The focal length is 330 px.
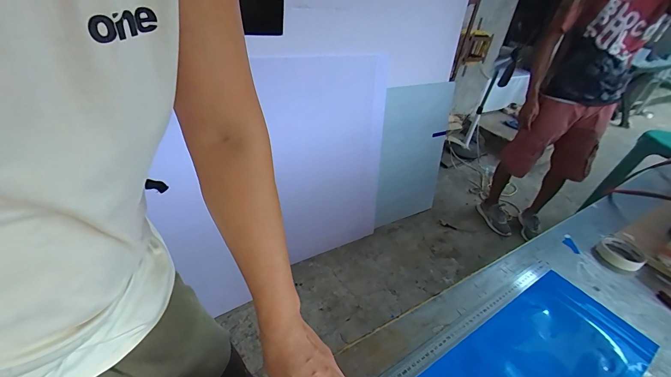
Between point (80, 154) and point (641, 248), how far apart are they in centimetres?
97.1

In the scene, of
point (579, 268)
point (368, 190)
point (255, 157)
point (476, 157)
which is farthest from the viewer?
point (476, 157)

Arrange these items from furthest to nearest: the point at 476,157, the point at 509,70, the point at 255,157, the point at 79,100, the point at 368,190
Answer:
the point at 476,157, the point at 509,70, the point at 368,190, the point at 255,157, the point at 79,100

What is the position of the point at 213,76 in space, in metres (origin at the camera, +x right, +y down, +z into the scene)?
(-0.106, -0.097, 0.282)

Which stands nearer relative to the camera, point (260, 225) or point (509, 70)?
point (260, 225)

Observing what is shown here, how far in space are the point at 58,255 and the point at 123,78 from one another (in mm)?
139

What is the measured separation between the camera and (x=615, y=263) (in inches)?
27.37

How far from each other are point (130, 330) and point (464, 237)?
1.718 m

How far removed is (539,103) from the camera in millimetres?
1394

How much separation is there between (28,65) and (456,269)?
1730 millimetres

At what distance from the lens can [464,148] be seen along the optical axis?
2411 millimetres

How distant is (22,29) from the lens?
16.0 centimetres

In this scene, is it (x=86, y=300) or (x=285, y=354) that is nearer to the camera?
(x=86, y=300)

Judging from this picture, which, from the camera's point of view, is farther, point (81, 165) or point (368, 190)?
point (368, 190)

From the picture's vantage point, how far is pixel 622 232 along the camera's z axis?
740 millimetres

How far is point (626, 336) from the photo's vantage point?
1.851 ft

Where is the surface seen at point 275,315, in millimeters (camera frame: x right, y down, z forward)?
(-73, 153, 395)

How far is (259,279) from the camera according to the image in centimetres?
39.0

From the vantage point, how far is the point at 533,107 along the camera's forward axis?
1.404 meters

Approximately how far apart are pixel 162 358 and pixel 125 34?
39.3 centimetres

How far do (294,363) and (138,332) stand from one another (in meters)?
0.189

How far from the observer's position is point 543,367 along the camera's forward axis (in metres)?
0.502

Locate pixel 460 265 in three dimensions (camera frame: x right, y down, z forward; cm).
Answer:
(63.5, 39.2, 165.6)
